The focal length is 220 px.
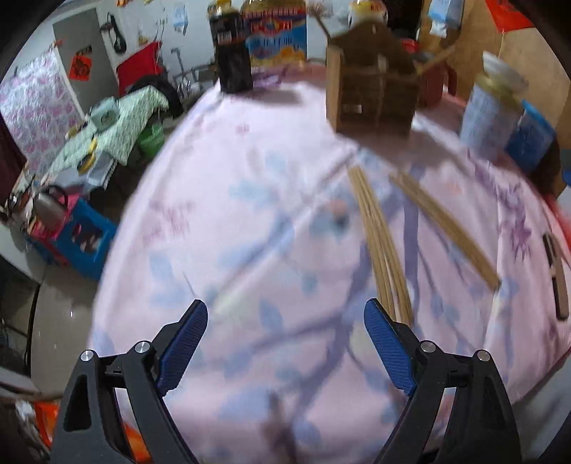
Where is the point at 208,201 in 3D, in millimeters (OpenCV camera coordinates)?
(-94, -49, 249)

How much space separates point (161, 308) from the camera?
182 millimetres

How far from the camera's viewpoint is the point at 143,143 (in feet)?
4.40

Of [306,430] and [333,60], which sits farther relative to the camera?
[333,60]

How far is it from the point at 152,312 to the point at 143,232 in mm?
103

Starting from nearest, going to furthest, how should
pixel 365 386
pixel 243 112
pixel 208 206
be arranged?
pixel 365 386, pixel 208 206, pixel 243 112

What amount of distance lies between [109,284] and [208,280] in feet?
0.43

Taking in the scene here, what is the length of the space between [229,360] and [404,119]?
41.1cm

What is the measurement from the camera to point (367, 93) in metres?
0.25

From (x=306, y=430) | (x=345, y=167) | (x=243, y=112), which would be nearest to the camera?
(x=306, y=430)

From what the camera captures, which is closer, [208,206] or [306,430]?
[306,430]

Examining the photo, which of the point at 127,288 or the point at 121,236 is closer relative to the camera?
the point at 127,288

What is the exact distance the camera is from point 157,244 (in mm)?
220

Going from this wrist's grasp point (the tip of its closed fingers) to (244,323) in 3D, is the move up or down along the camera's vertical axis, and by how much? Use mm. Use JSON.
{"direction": "down", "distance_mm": 35}

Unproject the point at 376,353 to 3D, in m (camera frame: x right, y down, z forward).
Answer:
(0.076, 0.094, 0.158)

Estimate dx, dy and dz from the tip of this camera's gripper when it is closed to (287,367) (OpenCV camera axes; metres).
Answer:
(0.001, 0.066, 0.026)

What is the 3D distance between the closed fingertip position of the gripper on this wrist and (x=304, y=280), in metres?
0.07

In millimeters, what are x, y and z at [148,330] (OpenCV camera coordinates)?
(-133, 84, 169)

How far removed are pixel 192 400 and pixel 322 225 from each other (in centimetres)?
20.9

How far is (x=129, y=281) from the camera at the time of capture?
0.636ft

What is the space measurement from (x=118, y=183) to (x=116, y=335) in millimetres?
1773

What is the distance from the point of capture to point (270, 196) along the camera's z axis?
249 mm

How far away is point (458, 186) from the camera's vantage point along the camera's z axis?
10.00 inches

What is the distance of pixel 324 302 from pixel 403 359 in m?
0.12

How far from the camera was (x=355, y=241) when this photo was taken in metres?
0.21

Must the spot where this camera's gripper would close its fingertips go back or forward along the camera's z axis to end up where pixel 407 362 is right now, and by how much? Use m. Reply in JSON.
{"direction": "back", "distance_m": 0.067}

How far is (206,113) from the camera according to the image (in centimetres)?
37.3
